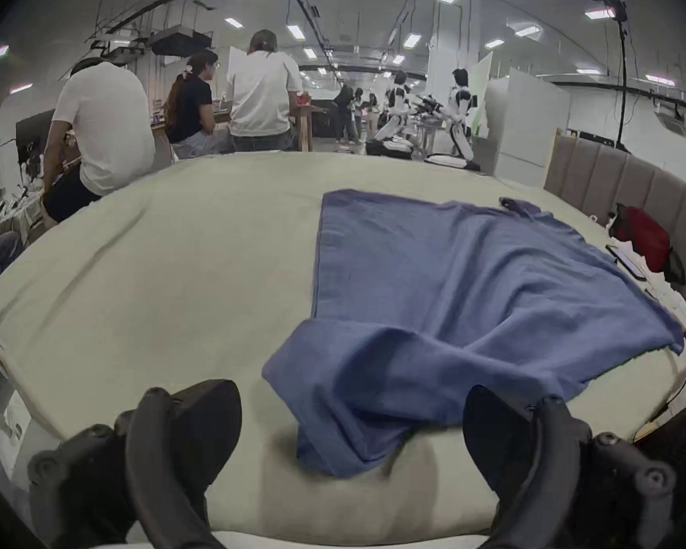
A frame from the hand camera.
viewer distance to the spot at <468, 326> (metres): 0.19
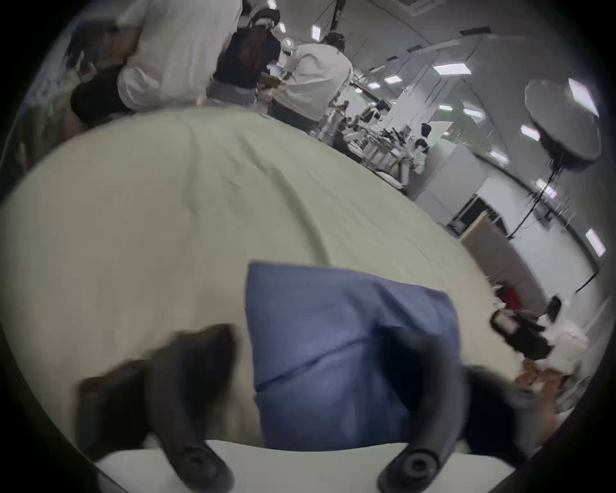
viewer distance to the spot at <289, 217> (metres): 0.22
